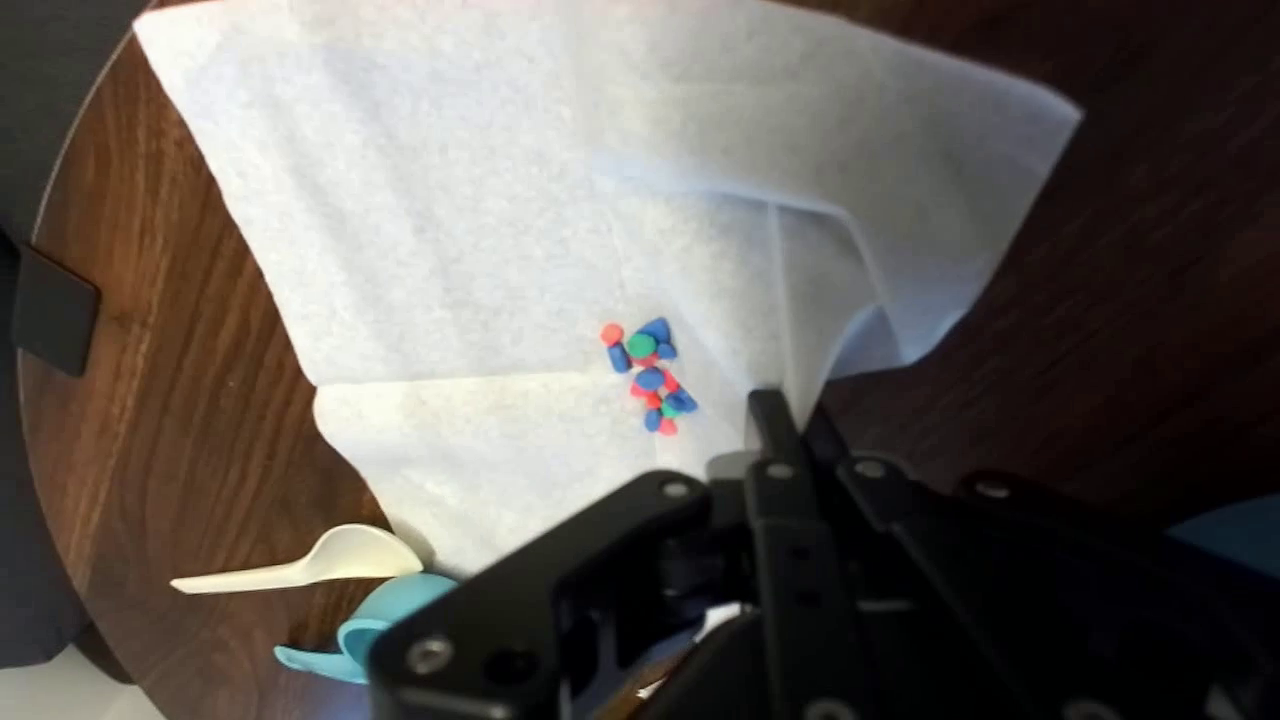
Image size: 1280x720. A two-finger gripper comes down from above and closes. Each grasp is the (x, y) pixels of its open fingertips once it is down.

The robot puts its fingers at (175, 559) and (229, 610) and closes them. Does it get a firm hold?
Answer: No

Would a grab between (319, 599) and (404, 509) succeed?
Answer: No

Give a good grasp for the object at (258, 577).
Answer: [[279, 531], [332, 587]]

